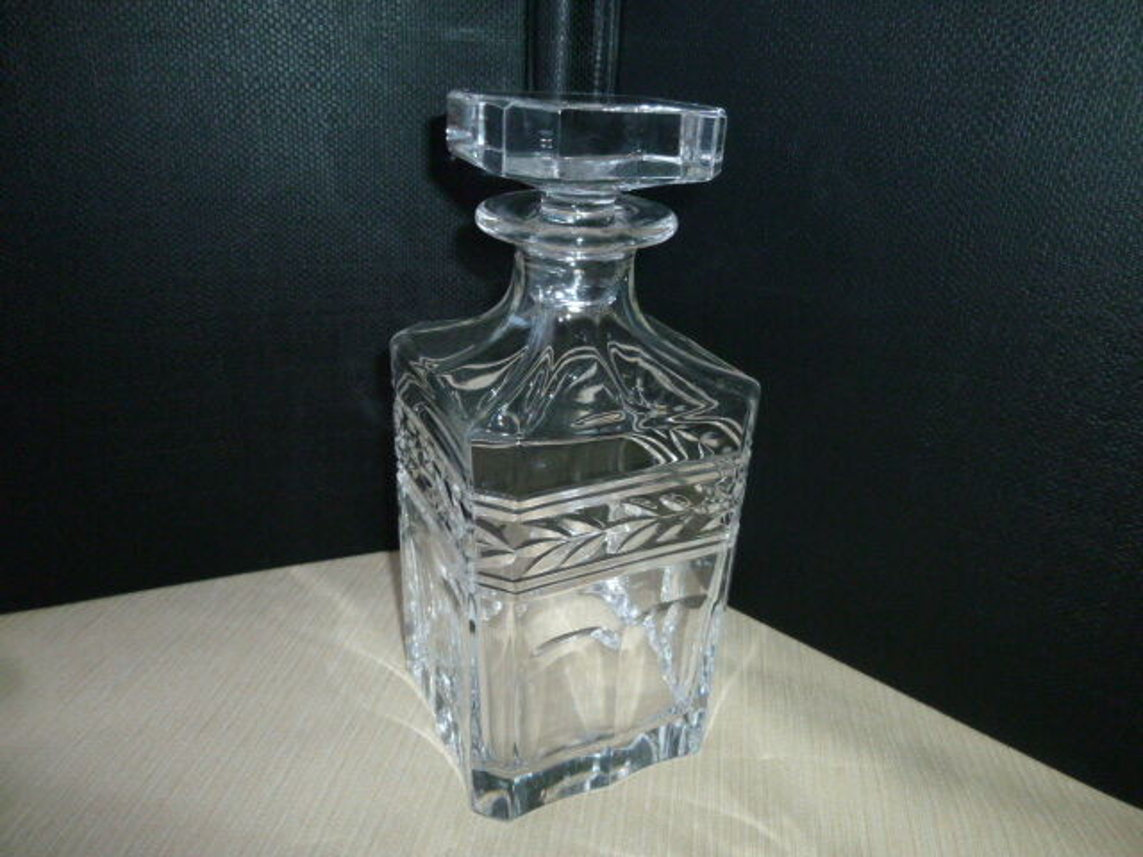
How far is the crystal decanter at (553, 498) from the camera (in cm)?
29.0
